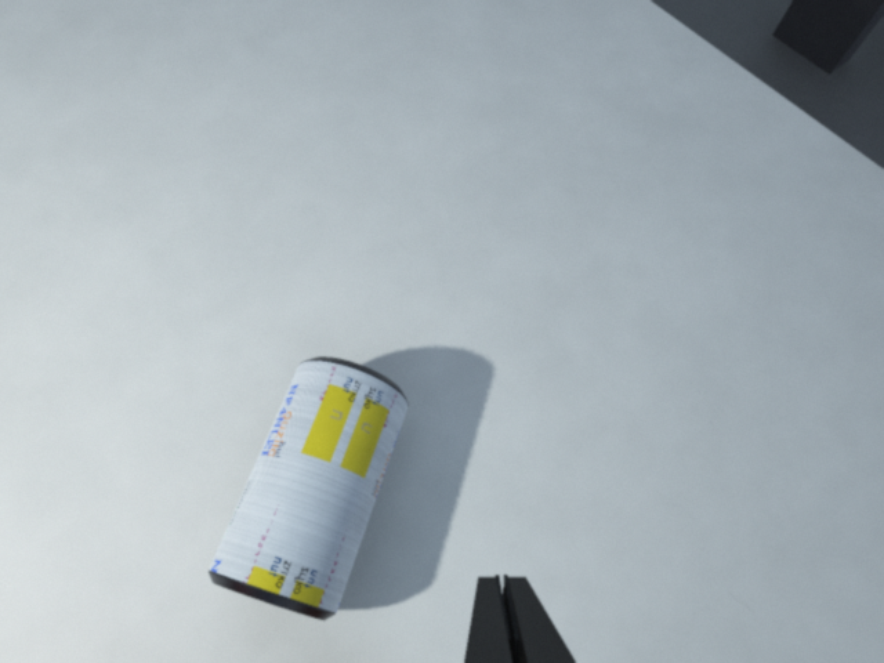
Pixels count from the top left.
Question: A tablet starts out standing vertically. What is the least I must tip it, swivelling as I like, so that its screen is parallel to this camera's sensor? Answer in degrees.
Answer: 64

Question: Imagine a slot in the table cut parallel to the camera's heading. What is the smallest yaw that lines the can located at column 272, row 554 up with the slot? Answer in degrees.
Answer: 12

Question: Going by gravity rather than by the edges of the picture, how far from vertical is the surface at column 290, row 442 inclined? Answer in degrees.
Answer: 67

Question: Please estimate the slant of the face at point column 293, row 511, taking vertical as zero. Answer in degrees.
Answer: 86

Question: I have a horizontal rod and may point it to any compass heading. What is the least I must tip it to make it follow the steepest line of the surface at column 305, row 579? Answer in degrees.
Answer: 34

